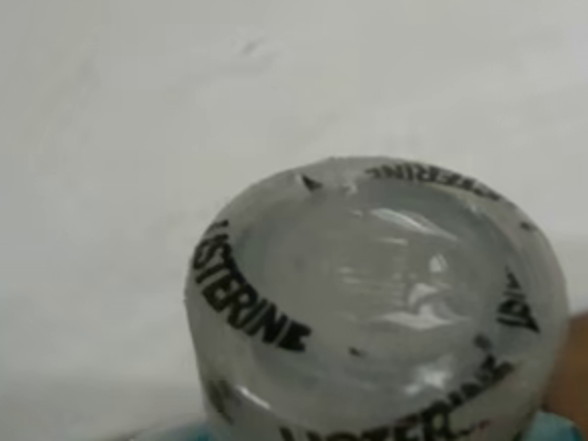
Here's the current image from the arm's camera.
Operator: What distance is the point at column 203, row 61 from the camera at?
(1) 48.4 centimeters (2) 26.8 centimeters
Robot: (2) 26.8 centimeters
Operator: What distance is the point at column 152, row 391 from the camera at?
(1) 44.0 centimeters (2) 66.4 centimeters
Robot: (1) 44.0 centimeters
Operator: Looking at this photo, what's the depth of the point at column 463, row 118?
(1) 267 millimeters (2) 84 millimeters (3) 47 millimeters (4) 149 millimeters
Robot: (1) 267 millimeters
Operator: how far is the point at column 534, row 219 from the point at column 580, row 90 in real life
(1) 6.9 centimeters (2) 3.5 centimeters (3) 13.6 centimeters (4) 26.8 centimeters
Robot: (1) 6.9 centimeters
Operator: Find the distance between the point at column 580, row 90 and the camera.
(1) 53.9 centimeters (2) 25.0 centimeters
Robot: (2) 25.0 centimeters
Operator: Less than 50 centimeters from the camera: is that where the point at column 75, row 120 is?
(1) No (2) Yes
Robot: (2) Yes
